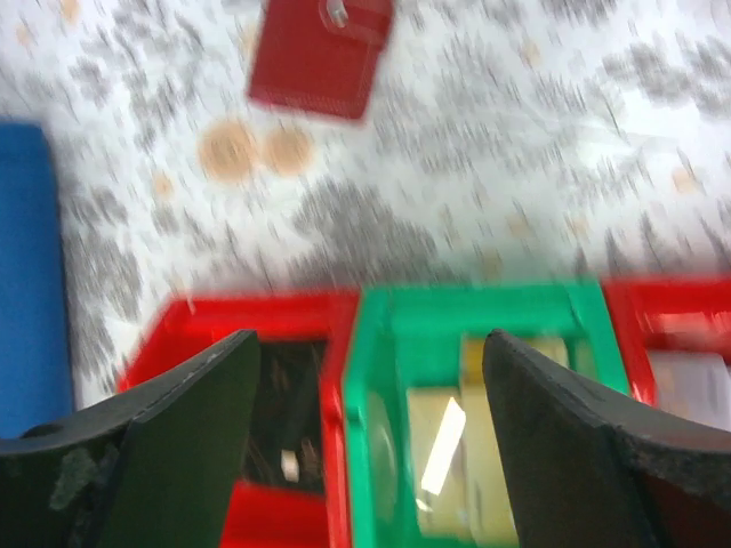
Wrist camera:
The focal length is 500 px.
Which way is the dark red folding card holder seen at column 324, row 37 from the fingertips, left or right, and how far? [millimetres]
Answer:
25 mm to the left.
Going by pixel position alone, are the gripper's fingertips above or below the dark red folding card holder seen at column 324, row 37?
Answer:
Below.
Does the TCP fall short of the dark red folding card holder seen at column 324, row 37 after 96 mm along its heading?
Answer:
Yep.
